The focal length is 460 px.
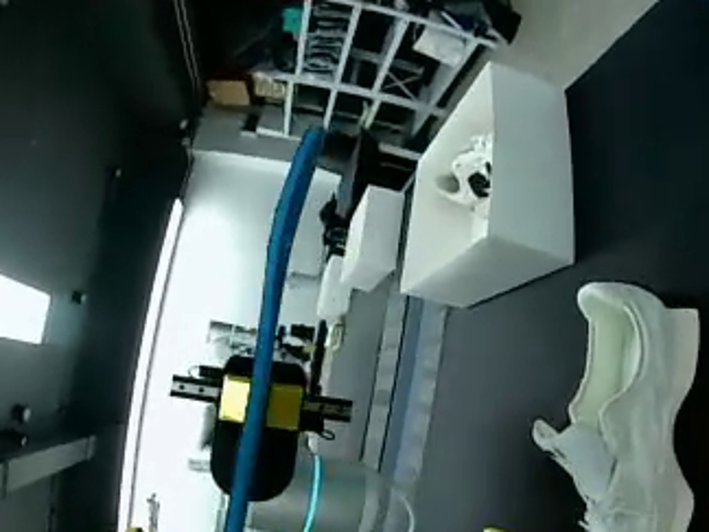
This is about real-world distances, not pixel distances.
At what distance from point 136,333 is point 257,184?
6.948ft

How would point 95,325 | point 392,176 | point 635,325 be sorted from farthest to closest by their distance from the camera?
point 95,325 > point 392,176 > point 635,325

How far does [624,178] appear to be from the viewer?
19.76 inches

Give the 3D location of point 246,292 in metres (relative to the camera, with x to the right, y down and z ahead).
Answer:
(-1.138, 0.261, 4.764)

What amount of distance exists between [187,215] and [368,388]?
401.2cm

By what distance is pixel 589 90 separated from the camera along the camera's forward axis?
0.604 m

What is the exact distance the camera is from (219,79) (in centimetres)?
449.8

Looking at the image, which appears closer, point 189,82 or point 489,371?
point 489,371

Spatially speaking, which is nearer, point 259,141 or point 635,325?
point 635,325

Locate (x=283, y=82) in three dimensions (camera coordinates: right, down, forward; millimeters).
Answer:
(-667, -1894, 4378)

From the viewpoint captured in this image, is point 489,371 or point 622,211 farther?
point 489,371

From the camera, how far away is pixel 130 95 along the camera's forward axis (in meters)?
4.273

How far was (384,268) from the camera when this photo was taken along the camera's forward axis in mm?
1674

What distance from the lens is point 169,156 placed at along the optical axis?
16.475ft

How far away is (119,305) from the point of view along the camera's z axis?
4542 millimetres

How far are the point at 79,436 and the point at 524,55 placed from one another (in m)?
5.155

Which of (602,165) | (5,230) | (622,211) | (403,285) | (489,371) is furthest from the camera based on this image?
(5,230)

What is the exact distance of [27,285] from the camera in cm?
196.3

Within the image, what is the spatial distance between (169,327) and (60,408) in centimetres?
151.4

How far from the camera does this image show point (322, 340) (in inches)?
150.93

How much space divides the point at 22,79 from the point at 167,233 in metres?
2.538

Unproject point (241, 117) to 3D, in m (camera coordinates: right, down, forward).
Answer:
(-1.285, -1.827, 5.207)

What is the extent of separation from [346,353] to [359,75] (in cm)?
311.4
